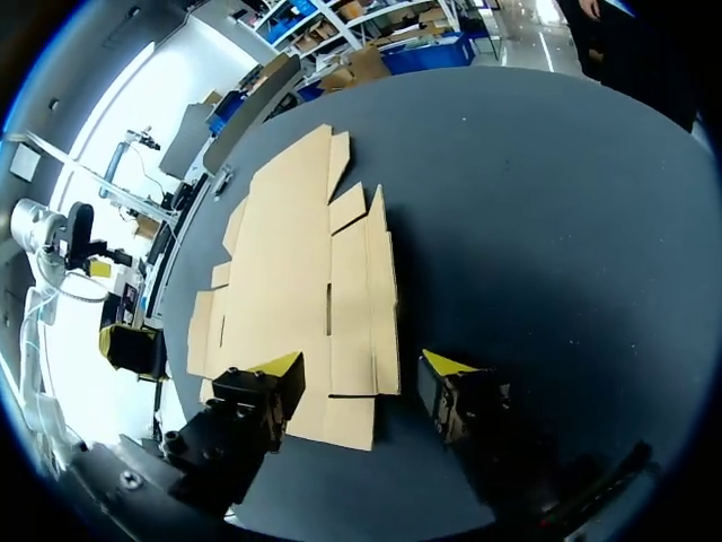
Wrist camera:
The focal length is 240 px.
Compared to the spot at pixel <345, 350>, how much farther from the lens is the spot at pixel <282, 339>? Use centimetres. It's 4.2 centimetres farther away.
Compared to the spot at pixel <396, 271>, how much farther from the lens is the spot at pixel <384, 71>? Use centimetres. It's 143.2 centimetres farther away.
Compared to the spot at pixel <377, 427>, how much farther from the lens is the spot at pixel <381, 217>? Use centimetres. It's 4.1 centimetres farther away.
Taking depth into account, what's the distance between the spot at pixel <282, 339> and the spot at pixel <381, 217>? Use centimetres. Close to 14.0 centimetres.
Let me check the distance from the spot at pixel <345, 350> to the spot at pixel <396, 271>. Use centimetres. About 6.7 centimetres.
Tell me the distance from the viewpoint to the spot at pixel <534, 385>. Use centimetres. Roughly 9.4 centimetres.
